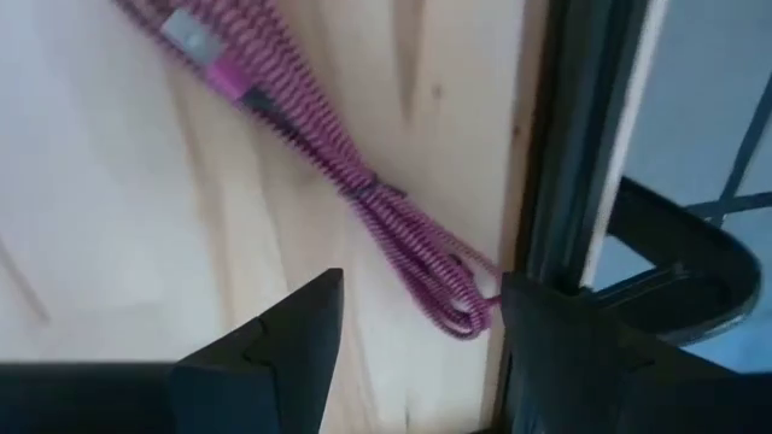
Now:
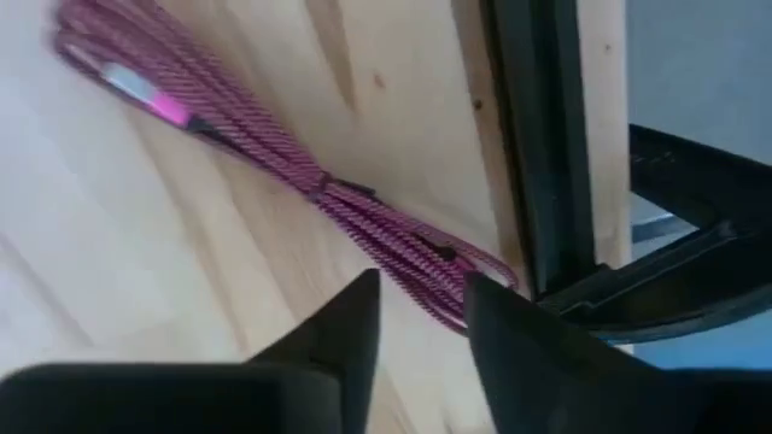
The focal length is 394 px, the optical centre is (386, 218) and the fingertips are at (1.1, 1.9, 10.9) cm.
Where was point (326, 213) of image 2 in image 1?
[357, 210]
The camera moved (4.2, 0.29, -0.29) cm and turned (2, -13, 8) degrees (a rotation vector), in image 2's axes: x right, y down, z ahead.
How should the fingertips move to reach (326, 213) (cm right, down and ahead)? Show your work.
In image 1: (357, 210)
Lens distortion: small
Without the rotation = (357, 210) rotated by (-2, 13, -8) degrees = (447, 222)
Shift in x = 447 − 326 = 121 px
Pixels from centre = 447 − 386 = 61 px
Depth = (focal length × move right − pixels from centre × move ahead) / shift = (394 × 4.2 − 61 × (-0.29)) / 121 = (1654.8 − (-17.69)) / 121 = 1672.49 / 121 = 13.8 cm
Right of the camera = (x − centre x) × depth / focal length = (326 − 386) × 13.8 / 394 = -2.1 cm
Down from the camera = (y − centre y) × depth / focal length = (213 − 218) × 13.8 / 394 = -0.2 cm
From the fingertips = (right, down, depth) − fingertips = (-2.1, -0.2, 13.8) − (1.1, 1.9, 10.9) = (-3.2, -2.1, 2.9) cm
Between the fingers? no
